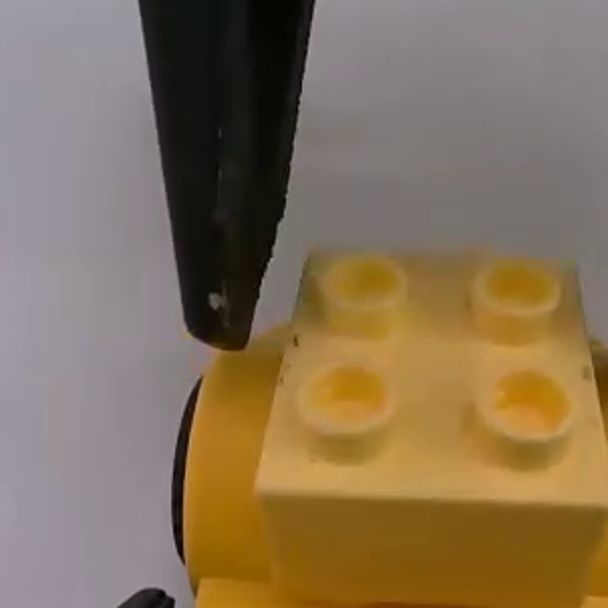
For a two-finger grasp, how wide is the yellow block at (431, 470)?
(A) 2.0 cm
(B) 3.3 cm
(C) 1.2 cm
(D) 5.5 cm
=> B
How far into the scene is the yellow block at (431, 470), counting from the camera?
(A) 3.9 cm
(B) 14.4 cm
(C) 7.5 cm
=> C
